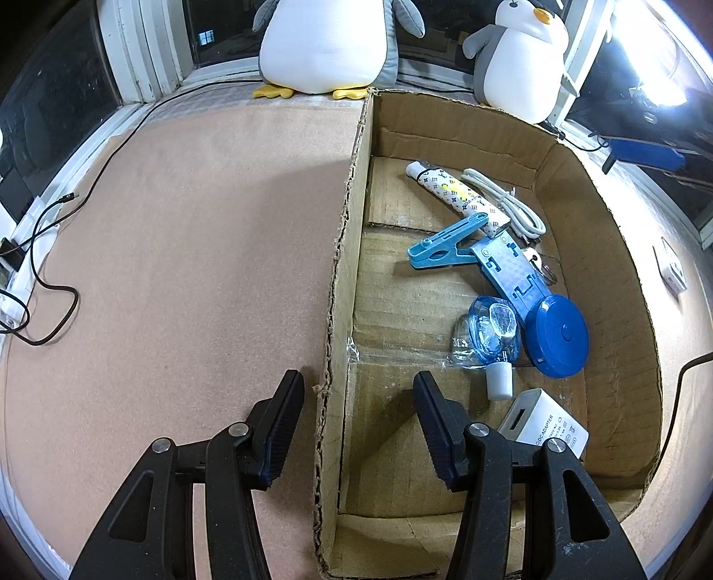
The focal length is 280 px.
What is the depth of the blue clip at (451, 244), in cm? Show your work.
True size ≈ 2.3 cm
Opposite edges: (443, 229), (461, 264)
Apparent size = √((461 - 443)² + (264 - 229)²) = 39 px
Depth = focal length × true size / apparent size = 280 × 2.3 / 39 = 16.5 cm
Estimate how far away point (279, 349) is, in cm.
14.0
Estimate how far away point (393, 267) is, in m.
0.16
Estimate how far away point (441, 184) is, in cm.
17.1
